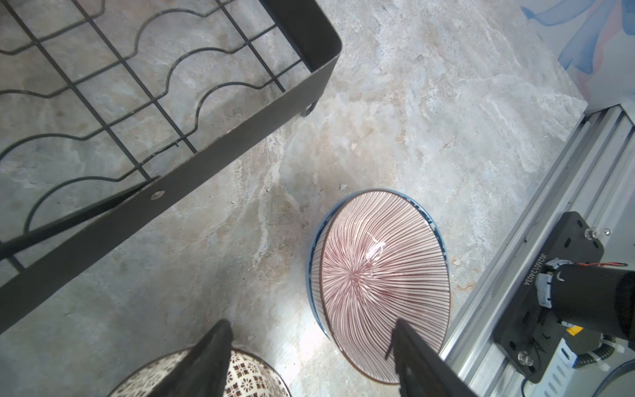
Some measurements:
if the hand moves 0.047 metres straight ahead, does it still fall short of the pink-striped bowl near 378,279 Yes
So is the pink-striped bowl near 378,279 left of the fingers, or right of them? Right
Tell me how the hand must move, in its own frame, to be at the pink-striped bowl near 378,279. Right by 0.060 metres, down by 0.055 metres, forward by 0.085 metres
